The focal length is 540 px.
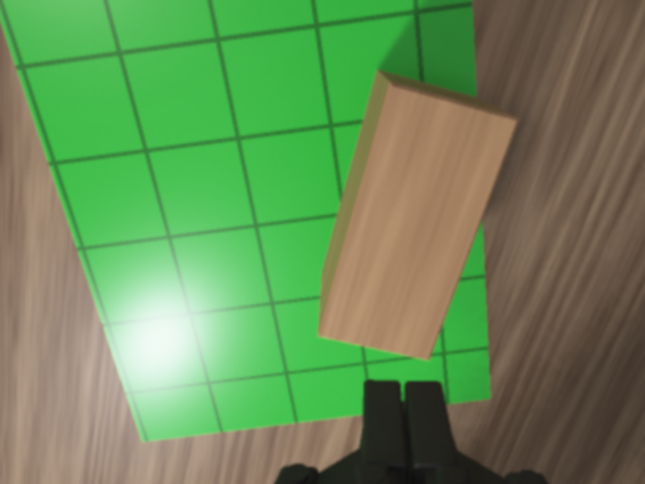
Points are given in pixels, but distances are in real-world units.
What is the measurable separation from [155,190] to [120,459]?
0.177 m

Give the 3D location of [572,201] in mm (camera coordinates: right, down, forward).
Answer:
(130, -21, 273)

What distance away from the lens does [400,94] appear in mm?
189

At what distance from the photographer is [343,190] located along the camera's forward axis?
273 millimetres

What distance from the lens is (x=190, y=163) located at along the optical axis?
10.64 inches

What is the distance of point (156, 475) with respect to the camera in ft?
1.133

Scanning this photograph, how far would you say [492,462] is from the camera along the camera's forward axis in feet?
1.104

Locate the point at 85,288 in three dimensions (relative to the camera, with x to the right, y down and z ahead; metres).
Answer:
(-0.127, 0.025, 0.298)

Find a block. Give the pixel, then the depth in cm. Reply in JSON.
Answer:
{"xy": [410, 214], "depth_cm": 20.5}

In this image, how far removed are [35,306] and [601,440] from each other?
0.342m

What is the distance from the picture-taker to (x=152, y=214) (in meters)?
0.281

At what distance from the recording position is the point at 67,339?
310 mm

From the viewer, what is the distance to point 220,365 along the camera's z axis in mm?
313
